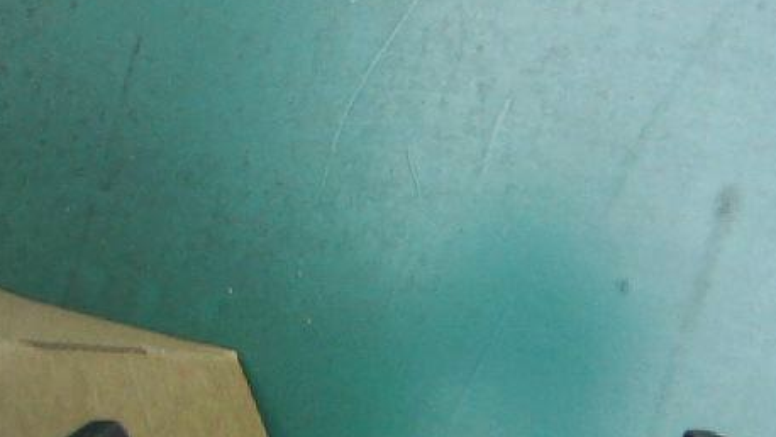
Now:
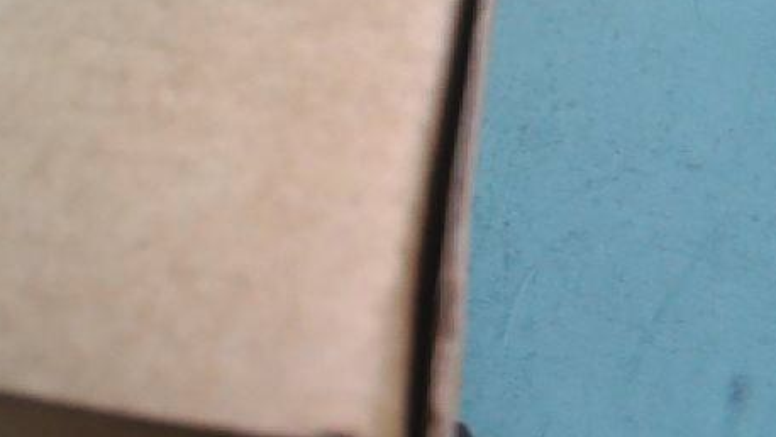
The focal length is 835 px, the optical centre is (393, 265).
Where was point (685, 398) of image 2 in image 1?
[669, 217]
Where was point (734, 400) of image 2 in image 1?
[722, 214]
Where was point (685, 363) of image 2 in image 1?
[671, 180]
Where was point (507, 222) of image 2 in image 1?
[483, 47]
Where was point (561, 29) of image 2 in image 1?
out of view
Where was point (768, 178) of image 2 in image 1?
out of view
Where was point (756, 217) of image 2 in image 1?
[762, 3]
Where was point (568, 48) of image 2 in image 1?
out of view
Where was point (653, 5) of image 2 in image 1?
out of view
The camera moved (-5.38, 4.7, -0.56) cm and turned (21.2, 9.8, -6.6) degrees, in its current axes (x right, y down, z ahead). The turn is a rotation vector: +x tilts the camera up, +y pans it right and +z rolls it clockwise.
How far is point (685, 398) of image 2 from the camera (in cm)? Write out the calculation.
Same point in image 1: (669, 217)
Lens distortion: small
Corrected for the turn = (669, 217) rotated by (-21.2, -9.8, 6.6) degrees = (512, 555)
Shift in x = 512 - 685 = -173 px
Pixels from centre = 512 - 393 = 119 px
Depth = (focal length · move right - pixels from centre · move ahead) / shift = (835 · (-5.38) - 119 · (-0.56)) / (-173) = (-4492.3 - (-66.64)) / (-173) = -4425.66 / (-173) = 25.6 cm
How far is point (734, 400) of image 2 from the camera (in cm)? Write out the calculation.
Same point in image 1: (722, 214)
Lens distortion: small
Corrected for the turn = (722, 214) rotated by (-21.2, -9.8, 6.6) degrees = (563, 557)
Shift in x = 563 - 734 = -171 px
Pixels from centre = 563 - 393 = 170 px
Depth = (focal length · move right - pixels from centre · move ahead) / shift = (835 · (-5.38) - 170 · (-0.56)) / (-171) = (-4492.3 - (-95.2)) / (-171) = -4397.1 / (-171) = 25.7 cm
